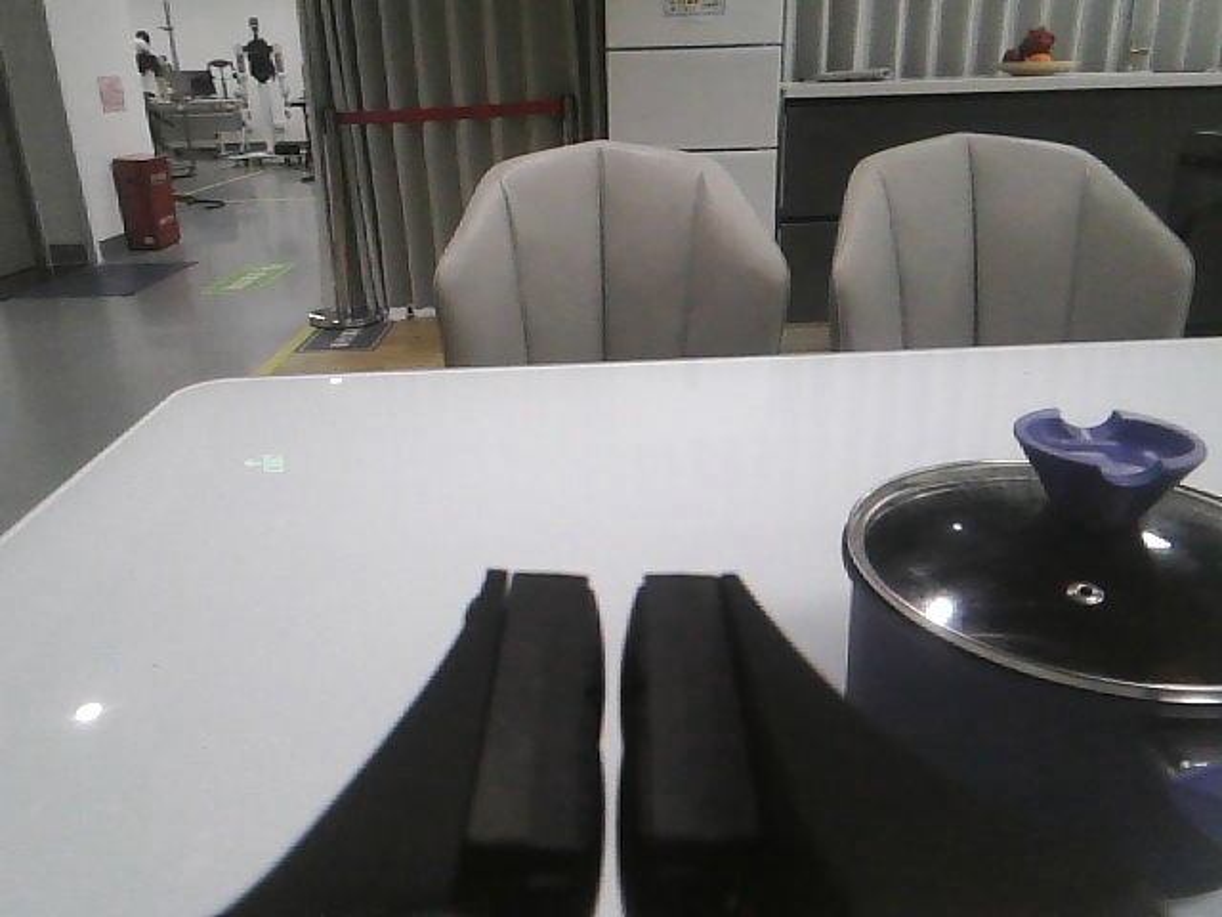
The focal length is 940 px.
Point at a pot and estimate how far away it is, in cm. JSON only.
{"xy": [1062, 702], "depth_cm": 28.6}
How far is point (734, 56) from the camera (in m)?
2.718
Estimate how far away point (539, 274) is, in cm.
127.2
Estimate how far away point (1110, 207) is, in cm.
124.0
